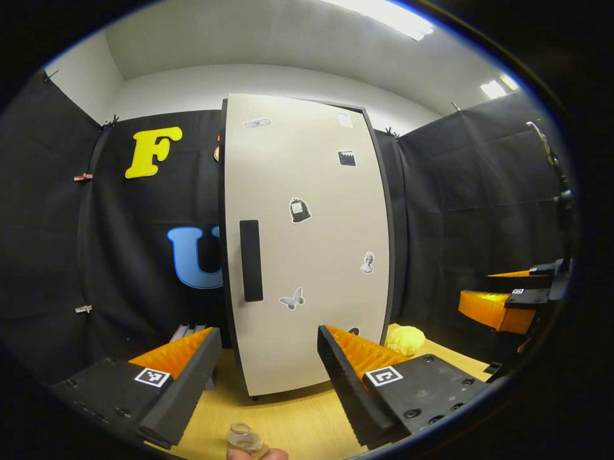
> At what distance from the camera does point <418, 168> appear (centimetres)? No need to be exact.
About 121 cm.
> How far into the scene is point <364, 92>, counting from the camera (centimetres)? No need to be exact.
About 123 cm.
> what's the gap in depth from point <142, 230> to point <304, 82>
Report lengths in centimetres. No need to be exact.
About 40 cm.
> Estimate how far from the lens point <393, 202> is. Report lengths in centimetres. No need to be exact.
About 115 cm.
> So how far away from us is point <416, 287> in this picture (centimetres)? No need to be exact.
About 115 cm.
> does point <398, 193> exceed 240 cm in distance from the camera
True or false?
False.
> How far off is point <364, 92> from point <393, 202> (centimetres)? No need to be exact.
About 103 cm.
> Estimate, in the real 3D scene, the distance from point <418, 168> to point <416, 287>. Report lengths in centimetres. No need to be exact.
About 88 cm.
